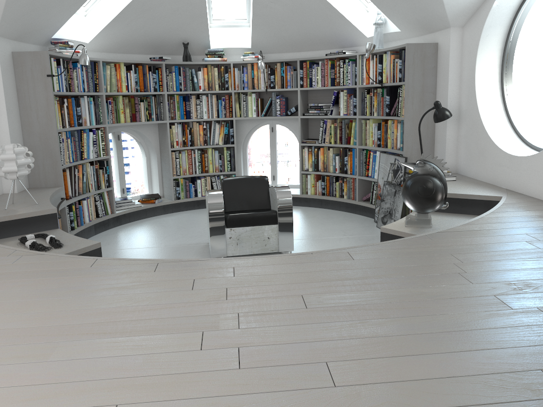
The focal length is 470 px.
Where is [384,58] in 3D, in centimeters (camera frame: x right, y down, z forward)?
(131, -152, 545)

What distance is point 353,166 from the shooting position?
615 cm

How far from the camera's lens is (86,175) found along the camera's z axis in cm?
548

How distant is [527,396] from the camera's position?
1.29 m

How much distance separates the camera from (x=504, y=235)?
9.01ft

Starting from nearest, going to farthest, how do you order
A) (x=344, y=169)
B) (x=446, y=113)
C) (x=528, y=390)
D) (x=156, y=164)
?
(x=528, y=390), (x=446, y=113), (x=344, y=169), (x=156, y=164)

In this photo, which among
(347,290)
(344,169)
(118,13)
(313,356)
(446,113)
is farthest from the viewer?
(344,169)

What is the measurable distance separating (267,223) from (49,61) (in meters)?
2.69

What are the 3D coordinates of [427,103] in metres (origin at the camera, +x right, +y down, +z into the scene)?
(1.69, -0.93, 5.08)

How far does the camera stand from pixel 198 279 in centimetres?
222

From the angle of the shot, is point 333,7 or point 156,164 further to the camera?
point 156,164

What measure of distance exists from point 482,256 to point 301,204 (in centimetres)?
436

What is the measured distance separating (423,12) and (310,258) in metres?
3.38

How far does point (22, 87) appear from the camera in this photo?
4.68 metres

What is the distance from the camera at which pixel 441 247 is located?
257 centimetres

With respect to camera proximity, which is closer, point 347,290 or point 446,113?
point 347,290

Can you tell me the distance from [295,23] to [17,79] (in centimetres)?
336

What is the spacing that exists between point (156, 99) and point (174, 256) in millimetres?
2513

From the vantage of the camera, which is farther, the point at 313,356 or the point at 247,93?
the point at 247,93

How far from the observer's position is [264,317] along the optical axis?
180 cm

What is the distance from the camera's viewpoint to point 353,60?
602cm

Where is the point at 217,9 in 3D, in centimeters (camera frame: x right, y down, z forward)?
(-217, -720, 1877)

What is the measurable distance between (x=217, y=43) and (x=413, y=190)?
4.18 metres
